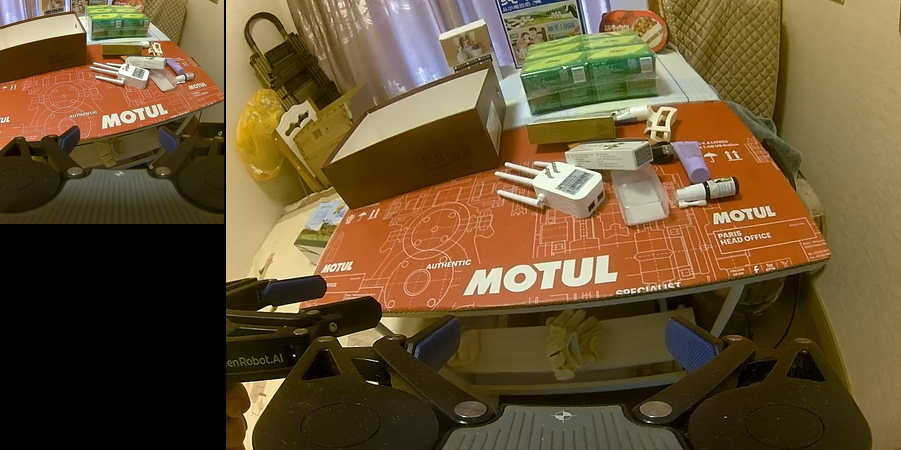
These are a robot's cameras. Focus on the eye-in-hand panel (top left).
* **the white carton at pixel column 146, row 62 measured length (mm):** 132
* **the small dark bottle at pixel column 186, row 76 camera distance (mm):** 466
